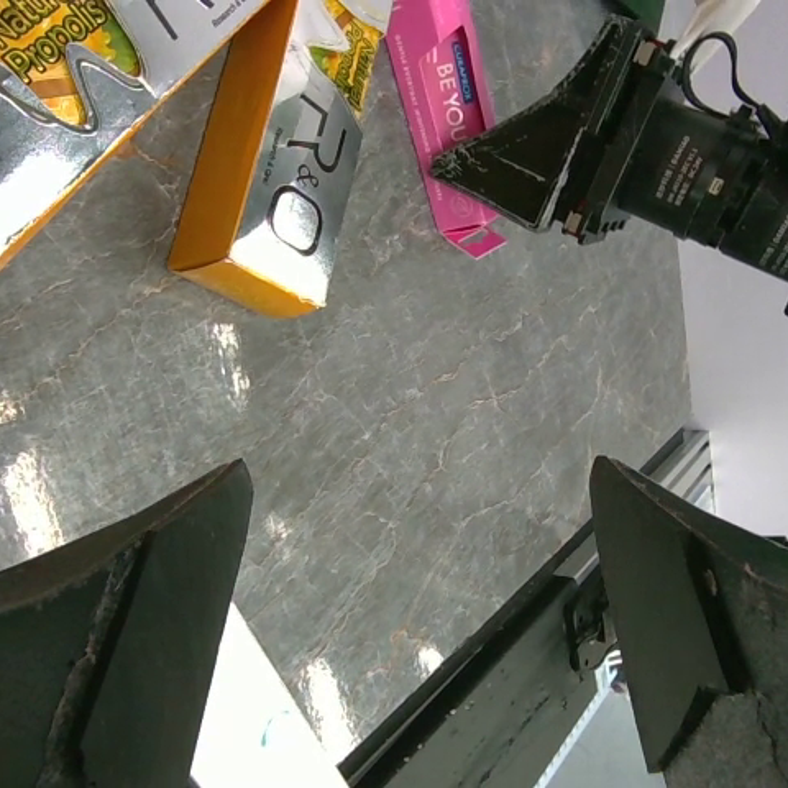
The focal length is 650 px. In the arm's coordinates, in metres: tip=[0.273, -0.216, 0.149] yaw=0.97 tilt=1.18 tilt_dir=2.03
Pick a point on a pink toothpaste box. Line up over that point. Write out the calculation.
Pink toothpaste box: at (434, 45)
Where the gripper would land: (133, 462)
Error right in the image ≈ 0.142 m
Error up in the image ≈ 0.217 m
Image right, in the arm's axes = (cos(yaw), sin(yaw)) = (cos(0.97), sin(0.97)) = (0.565, 0.825)
Image up, in the arm's axes = (-sin(yaw), cos(yaw)) = (-0.825, 0.565)
Move = error right × image right + error up × image up = 0.142 × (0.565, 0.825) + 0.217 × (-0.825, 0.565) = (-0.099, 0.240) m
Goal = tip + move = (0.273, -0.216) + (-0.099, 0.240) = (0.174, 0.024) m
Distance to move = √((-0.099)² + 0.240²) = 0.260 m
Lined up already (within 0.02 m)? 0.260 ≥ 0.02, so no
